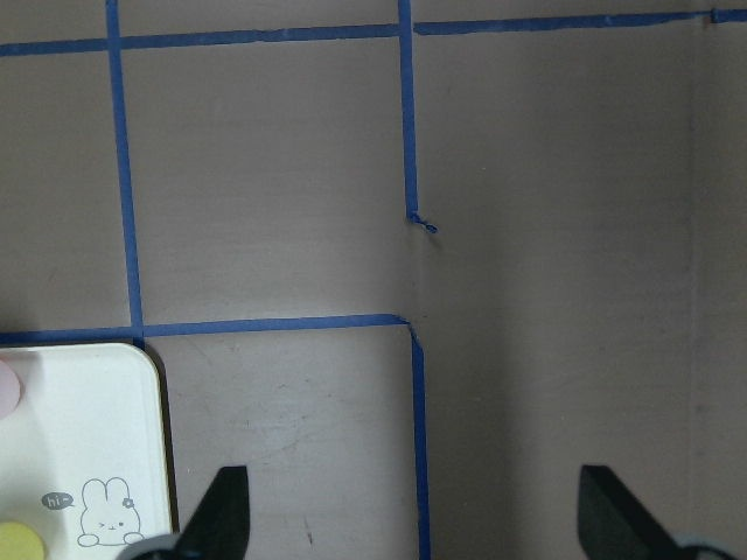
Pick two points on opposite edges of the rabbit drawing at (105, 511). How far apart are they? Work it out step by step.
Actual size ≈ 4.7 cm
Edge pixels: (83, 512), (135, 510)
Size in pixels = √((135 − 83)² + (512 − 510)²) = 52 px
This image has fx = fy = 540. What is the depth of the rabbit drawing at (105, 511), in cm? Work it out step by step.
Distance = focal length × actual size ÷ size in pixels = 540 × 4.7 ÷ 52 = 48.8 cm
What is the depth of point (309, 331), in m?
0.467
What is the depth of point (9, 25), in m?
0.445
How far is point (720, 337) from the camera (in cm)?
46.9
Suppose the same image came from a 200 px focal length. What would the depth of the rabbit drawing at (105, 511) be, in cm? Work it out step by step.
Distance = focal length × actual size ÷ size in pixels = 200 × 4.7 ÷ 52 = 18.1 cm
